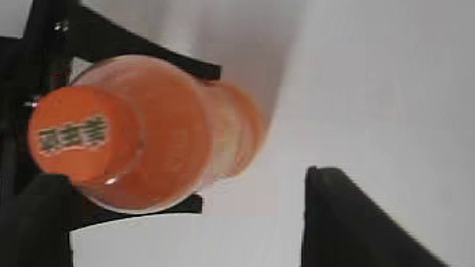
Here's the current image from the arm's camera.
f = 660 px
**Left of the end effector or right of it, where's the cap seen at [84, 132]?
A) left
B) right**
A

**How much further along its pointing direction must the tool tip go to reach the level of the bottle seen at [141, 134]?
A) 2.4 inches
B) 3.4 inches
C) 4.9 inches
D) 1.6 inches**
B

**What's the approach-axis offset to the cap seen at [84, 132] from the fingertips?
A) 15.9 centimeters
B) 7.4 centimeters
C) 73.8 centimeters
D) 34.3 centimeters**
B

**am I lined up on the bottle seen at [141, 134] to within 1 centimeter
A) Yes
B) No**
B

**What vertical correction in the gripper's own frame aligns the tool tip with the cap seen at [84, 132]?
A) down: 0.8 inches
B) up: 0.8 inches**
A

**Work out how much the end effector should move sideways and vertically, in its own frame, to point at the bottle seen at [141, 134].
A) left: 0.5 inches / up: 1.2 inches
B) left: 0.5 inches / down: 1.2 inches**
B

